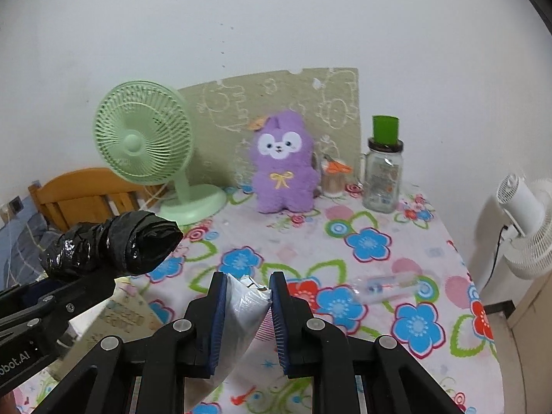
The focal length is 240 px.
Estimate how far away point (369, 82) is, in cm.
41.2
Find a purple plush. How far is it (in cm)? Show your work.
Pixel: (282, 163)
Opposite edges: (253, 163), (312, 160)
Size in the image = √((312 − 253)² + (163 − 160)²) = 59 px
True size ≈ 12.2 cm
Depth = focal length × true size ÷ size in the image = 240 × 12.2 ÷ 59 = 49.6 cm
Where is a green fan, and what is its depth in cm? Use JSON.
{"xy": [145, 148], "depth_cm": 38.2}
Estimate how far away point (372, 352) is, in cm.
6.4
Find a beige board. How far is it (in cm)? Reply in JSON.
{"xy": [288, 97], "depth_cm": 48.5}
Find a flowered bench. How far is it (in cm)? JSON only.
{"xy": [413, 329], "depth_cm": 21.6}
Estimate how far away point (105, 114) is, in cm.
35.7
